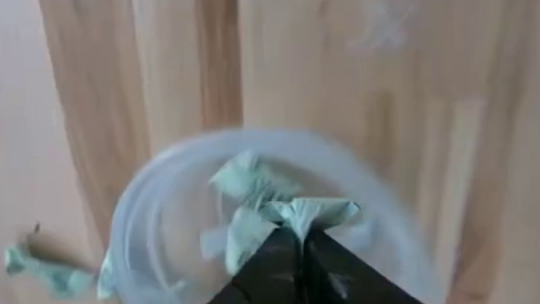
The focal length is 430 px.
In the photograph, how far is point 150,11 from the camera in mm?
172

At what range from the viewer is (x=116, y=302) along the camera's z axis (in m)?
0.233

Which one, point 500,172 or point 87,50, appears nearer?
point 500,172

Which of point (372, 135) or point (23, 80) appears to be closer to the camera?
point (372, 135)

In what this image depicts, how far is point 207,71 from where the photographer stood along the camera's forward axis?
0.569 ft

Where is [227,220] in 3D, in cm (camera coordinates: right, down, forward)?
(-2.0, 3.2, 19.8)

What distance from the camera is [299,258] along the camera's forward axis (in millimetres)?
92

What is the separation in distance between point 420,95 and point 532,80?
0.035 m

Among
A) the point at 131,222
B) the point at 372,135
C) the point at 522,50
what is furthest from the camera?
the point at 131,222

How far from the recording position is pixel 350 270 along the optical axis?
0.266ft

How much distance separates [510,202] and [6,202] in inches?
9.53

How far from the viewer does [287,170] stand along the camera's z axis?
17.8 centimetres

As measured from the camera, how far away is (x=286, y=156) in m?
0.176

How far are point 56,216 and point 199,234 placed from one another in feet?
0.262

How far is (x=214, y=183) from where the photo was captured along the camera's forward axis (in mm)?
190

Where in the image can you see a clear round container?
(155,283)

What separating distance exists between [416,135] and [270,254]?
93 mm

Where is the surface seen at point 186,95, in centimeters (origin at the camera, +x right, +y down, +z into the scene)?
(-3.5, -2.3, 17.9)
